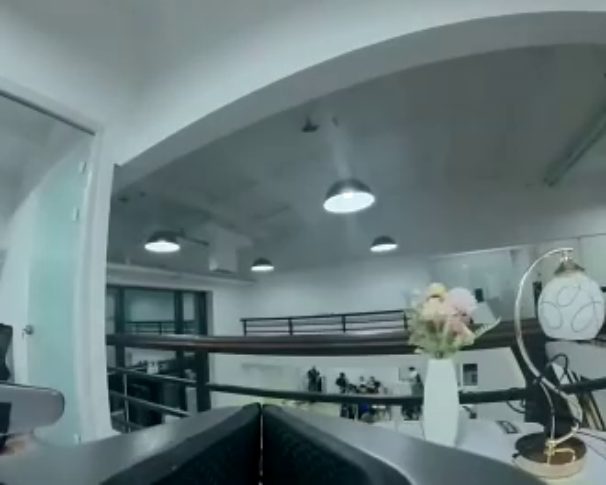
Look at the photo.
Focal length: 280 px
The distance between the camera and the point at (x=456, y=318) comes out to 0.5 m.
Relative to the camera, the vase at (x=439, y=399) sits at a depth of 0.5 m.
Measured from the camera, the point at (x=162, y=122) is 1.6 m away.
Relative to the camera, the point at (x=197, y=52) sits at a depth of 1.6 m.
